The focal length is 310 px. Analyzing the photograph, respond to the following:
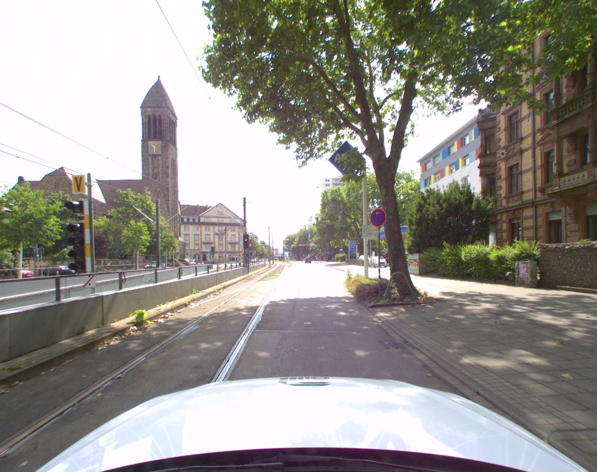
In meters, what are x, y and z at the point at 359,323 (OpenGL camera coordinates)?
(1.45, -2.05, -7.19)

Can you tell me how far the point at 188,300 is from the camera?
33.4ft

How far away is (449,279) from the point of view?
17.2 meters

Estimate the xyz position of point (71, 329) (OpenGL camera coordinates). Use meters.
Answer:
(-4.39, -1.78, -5.87)

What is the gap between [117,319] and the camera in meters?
6.92

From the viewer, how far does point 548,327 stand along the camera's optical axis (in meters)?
5.70

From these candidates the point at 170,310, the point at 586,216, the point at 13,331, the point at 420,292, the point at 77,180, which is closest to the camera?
the point at 13,331

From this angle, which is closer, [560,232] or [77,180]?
[77,180]

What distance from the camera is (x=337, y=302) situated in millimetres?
10680

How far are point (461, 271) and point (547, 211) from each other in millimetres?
7052

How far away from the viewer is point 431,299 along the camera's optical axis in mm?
9591

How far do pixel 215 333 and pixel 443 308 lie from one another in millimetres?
5935

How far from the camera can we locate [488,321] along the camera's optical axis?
6.53 m

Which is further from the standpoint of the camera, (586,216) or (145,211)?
(145,211)

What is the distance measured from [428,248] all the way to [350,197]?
50.5 m

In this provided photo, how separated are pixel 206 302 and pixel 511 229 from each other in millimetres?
21590

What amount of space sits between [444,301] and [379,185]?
4.58 metres

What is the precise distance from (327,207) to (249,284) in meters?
54.3

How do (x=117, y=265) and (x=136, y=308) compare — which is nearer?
(x=136, y=308)

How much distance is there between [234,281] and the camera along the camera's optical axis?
61.6 feet

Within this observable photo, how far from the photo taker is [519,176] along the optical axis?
21.8 m

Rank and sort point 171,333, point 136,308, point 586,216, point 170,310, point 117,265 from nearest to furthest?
1. point 171,333
2. point 136,308
3. point 170,310
4. point 586,216
5. point 117,265

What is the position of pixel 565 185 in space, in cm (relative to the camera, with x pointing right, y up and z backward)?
(1391, 256, -1629)
